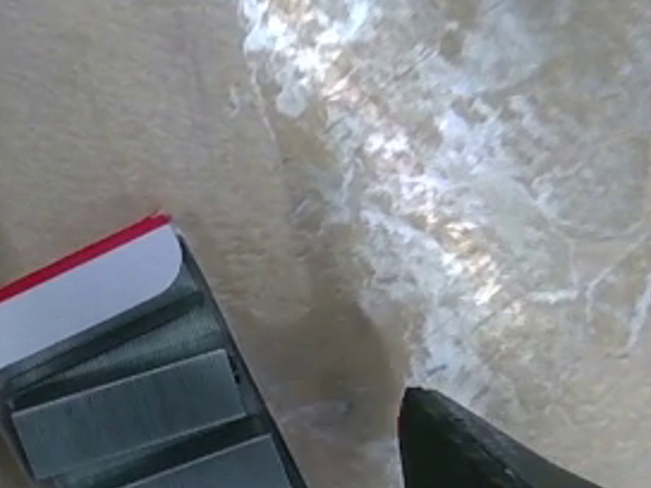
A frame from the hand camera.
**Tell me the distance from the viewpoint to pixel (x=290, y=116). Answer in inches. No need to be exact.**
6 inches.

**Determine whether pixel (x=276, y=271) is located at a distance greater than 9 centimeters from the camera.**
Yes.

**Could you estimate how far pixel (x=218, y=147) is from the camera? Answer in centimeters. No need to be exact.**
15 centimeters.

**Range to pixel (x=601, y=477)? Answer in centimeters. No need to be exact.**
17 centimeters.

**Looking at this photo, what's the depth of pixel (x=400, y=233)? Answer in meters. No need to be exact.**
0.16 meters.

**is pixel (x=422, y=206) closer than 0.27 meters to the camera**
Yes.

